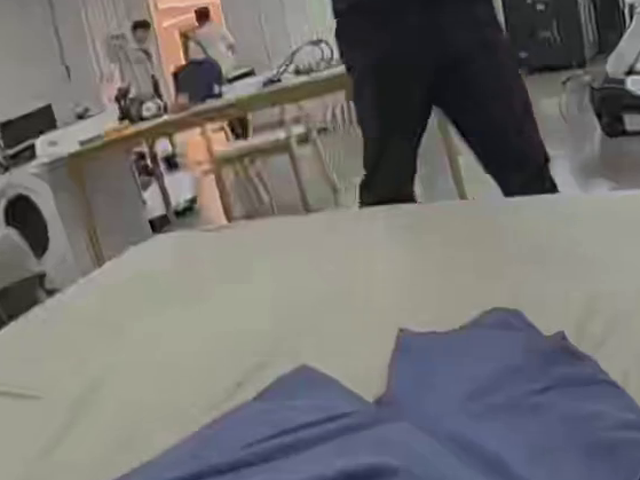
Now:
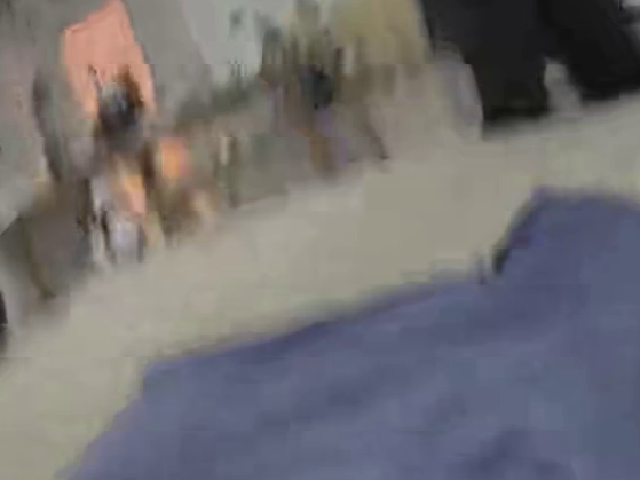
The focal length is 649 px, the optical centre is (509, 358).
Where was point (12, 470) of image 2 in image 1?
[40, 444]
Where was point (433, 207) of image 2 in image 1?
[526, 263]
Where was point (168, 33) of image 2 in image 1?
[261, 7]
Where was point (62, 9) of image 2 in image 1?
out of view
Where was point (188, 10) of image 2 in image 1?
out of view
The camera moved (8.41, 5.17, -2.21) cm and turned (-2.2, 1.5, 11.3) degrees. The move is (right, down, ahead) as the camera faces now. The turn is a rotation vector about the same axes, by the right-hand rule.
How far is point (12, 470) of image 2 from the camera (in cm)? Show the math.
Match in image 1: (40, 444)
Lens distortion: too large to triangulate
Estimated depth ≈ 71.3 cm
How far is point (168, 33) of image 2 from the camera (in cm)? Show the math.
Match in image 1: (261, 7)
Lens distortion: too large to triangulate
Estimated depth ≈ 600.8 cm
